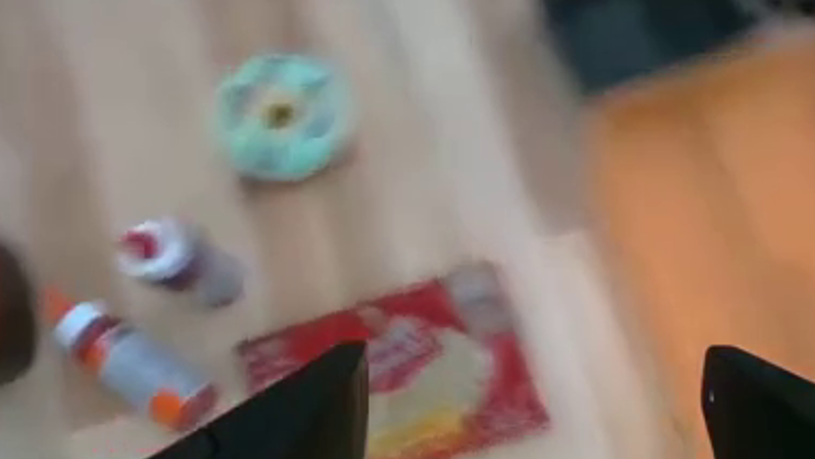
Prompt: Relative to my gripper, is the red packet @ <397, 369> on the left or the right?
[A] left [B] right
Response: A

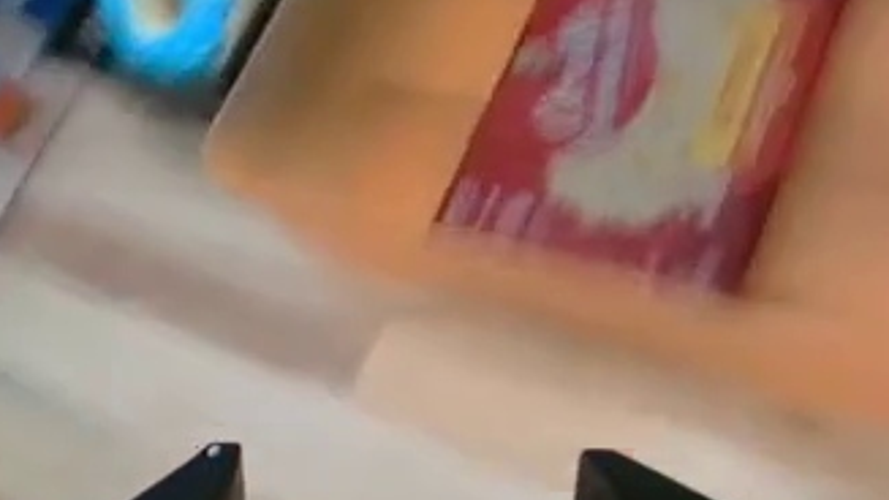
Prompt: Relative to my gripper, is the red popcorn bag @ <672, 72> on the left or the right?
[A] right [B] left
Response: A

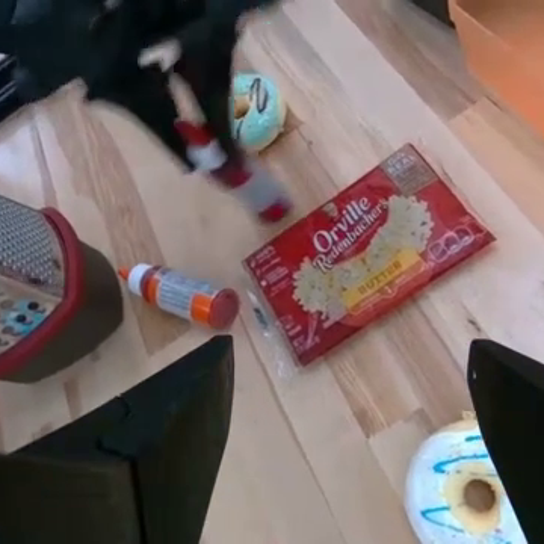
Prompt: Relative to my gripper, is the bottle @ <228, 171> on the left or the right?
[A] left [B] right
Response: A

